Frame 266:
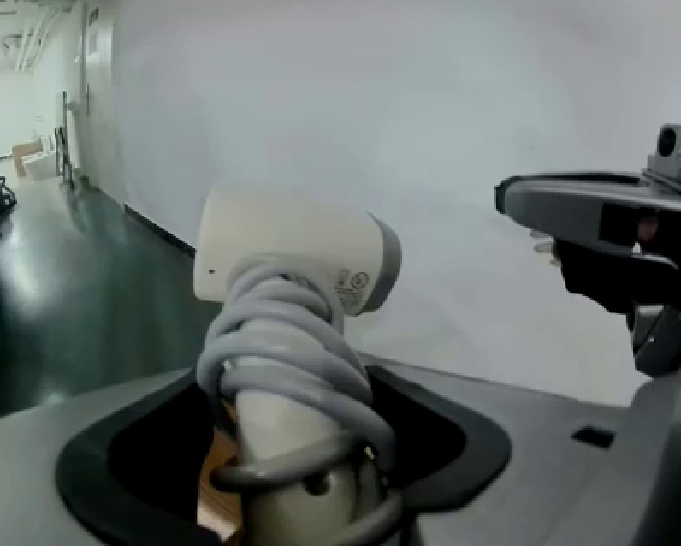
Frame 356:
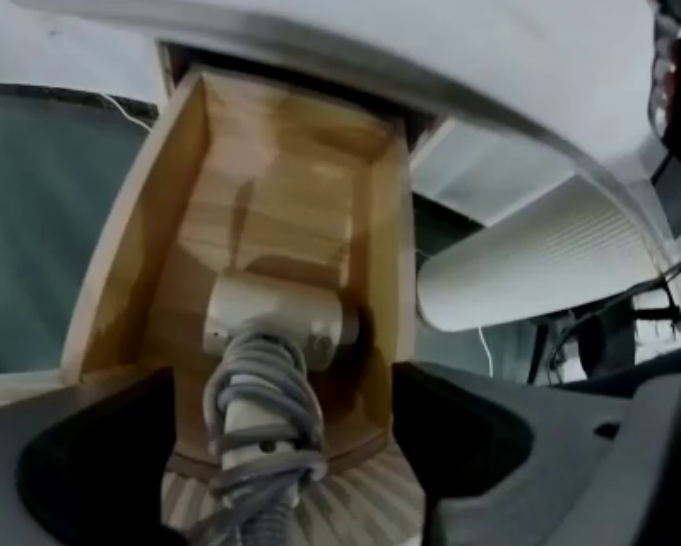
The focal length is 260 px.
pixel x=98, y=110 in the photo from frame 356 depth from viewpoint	0.7 m
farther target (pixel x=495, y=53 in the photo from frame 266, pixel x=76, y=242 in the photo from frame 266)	pixel x=76, y=242 in the photo from frame 266
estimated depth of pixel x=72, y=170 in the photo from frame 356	0.6 m
